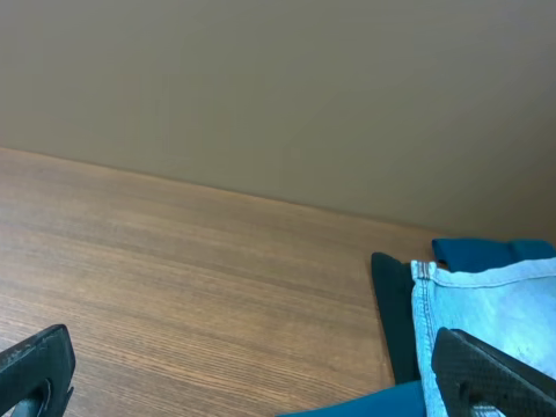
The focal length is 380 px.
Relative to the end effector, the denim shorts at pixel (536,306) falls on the right.
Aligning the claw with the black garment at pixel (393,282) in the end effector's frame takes 153 millimetres right and 193 millimetres down.
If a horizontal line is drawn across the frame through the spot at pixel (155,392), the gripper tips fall above it.
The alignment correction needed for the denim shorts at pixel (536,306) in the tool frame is 296 millimetres right and 194 millimetres down.
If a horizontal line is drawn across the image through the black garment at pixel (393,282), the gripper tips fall below it.
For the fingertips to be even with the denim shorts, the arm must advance 253 millimetres.
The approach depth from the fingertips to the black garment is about 296 millimetres.
